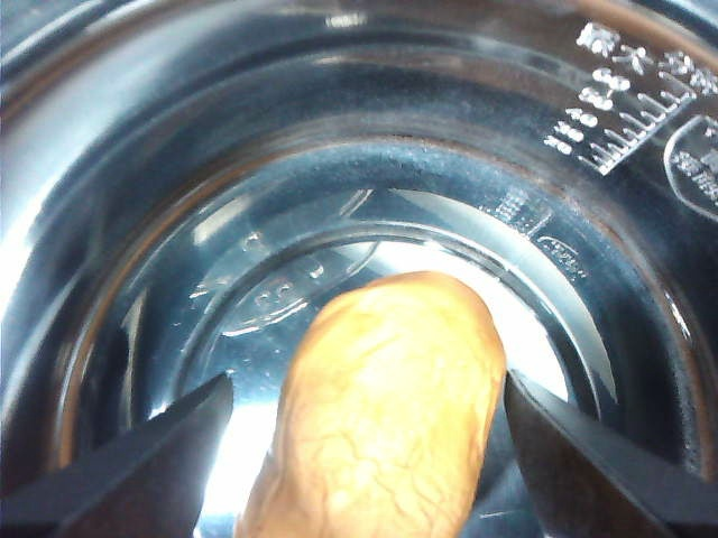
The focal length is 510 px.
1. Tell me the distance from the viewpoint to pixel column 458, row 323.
Somewhere near 0.106 meters.
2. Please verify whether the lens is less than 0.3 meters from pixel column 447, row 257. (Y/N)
Y.
